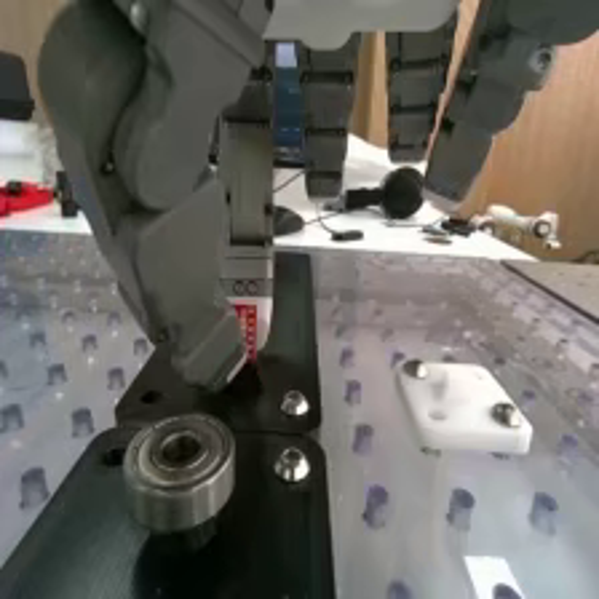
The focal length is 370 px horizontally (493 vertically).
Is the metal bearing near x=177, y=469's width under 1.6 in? Yes.
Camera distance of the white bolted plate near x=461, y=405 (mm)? I'd say 135 mm.
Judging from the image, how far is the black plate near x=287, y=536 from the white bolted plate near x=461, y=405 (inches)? Estimated: 3.2 in.
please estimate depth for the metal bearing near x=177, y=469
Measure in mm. Depth: 77 mm.
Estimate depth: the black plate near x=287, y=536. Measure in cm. Maybe 8.5 cm.
